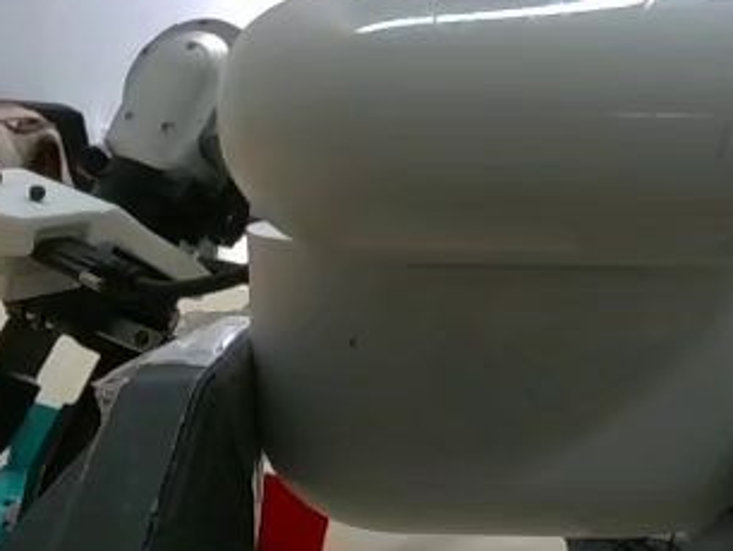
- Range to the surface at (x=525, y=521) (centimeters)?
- 9.0 centimeters
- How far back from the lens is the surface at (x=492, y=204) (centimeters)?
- 7.5 centimeters
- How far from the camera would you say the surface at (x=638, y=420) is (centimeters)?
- 8.5 centimeters
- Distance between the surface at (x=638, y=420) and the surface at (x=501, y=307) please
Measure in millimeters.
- 16 millimeters
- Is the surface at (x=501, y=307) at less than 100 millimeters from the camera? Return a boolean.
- true
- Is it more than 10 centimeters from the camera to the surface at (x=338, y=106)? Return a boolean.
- false
